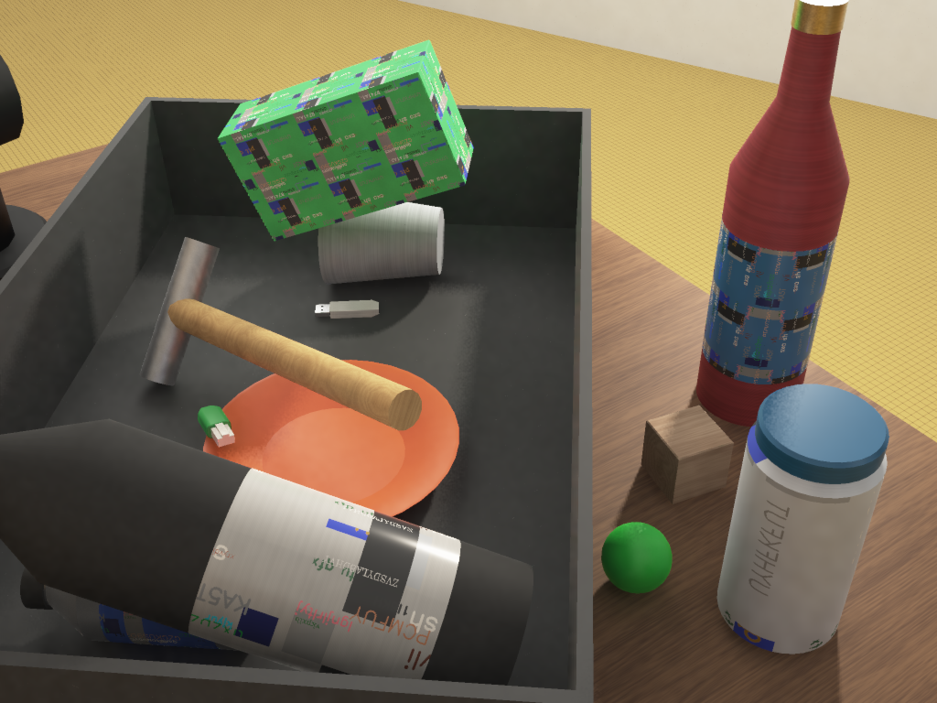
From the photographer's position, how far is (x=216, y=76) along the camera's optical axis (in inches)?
126.70

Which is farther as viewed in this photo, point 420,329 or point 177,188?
point 177,188

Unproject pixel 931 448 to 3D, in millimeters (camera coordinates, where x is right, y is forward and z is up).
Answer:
(329, 754, -68)

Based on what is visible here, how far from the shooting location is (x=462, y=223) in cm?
100.2

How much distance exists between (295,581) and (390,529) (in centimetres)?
5.6

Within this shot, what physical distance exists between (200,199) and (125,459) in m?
0.540

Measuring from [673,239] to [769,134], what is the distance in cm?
180.4

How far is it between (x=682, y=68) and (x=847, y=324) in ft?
4.365

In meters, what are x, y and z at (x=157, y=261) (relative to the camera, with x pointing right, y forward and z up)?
(-0.280, 0.958, 0.081)

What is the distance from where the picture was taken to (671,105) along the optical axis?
301.1 centimetres

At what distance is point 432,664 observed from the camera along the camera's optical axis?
513 mm

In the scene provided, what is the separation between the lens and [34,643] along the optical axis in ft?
2.054

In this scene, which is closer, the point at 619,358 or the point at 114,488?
the point at 114,488

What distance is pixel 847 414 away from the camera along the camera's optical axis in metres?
0.554

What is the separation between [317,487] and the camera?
721mm

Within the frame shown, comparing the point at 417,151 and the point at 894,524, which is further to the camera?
the point at 417,151

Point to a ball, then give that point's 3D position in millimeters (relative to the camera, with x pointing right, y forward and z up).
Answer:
(636,557), at (99, 628, -122)

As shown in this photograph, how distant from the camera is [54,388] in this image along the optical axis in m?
0.793

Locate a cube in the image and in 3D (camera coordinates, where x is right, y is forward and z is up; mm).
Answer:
(686, 454), at (142, 691, -67)
